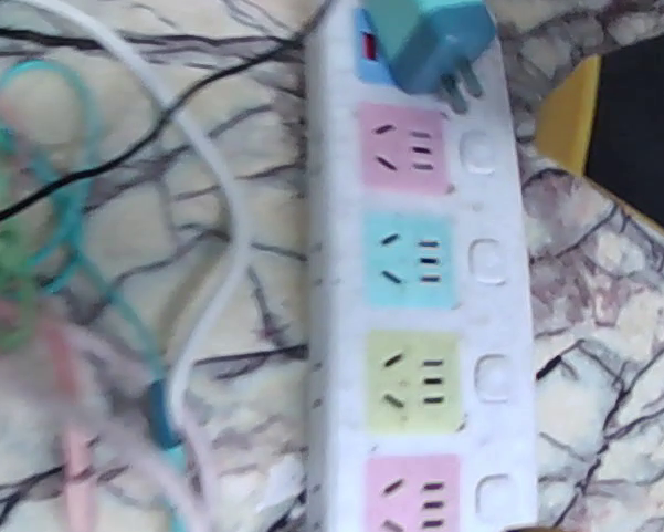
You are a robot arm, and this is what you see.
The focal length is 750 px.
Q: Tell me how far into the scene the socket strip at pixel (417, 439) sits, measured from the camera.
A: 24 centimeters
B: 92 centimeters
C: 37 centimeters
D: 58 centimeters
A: A
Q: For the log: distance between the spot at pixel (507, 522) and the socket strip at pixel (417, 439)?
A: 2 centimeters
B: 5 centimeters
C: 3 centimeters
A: B
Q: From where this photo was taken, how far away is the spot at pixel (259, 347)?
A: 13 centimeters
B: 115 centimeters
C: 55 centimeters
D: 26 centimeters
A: D
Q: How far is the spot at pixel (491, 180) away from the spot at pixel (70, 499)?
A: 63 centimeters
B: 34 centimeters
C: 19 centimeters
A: C
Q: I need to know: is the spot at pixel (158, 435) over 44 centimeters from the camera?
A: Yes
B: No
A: B
